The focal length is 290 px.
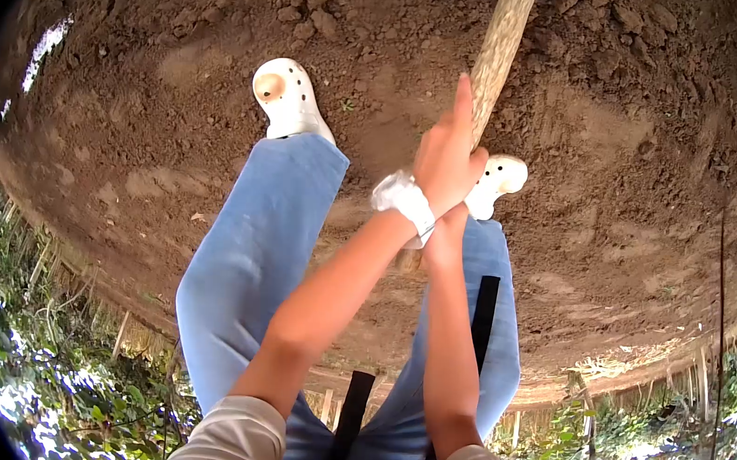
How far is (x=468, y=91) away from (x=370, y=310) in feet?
3.747

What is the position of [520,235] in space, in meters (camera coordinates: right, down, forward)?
(0.427, 0.018, 0.729)

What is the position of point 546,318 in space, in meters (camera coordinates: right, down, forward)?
(0.831, 0.427, 1.120)

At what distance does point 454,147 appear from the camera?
24.7cm

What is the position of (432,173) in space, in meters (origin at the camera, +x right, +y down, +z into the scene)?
(0.058, -0.051, 0.253)

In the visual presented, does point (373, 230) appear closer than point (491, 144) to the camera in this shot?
Yes

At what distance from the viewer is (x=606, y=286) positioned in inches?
34.17

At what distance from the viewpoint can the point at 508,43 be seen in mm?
212

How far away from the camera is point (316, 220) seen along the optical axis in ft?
1.418

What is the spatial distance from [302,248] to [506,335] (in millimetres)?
341

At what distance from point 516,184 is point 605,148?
253 millimetres

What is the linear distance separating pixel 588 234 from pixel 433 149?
0.739m

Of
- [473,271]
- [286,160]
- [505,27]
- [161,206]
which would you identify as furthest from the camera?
[161,206]

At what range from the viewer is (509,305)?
0.436 meters

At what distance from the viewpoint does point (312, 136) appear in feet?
1.548

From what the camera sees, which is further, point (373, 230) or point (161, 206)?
point (161, 206)

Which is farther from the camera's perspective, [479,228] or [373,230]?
[479,228]

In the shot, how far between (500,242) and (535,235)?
11.40 inches

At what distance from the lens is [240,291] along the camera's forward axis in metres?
0.296

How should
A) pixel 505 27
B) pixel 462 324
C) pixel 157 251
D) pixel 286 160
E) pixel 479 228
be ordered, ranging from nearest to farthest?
pixel 505 27, pixel 462 324, pixel 286 160, pixel 479 228, pixel 157 251

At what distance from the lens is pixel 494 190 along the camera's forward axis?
20.07 inches

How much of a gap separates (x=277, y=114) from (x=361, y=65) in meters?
0.177

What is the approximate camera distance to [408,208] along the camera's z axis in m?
0.242
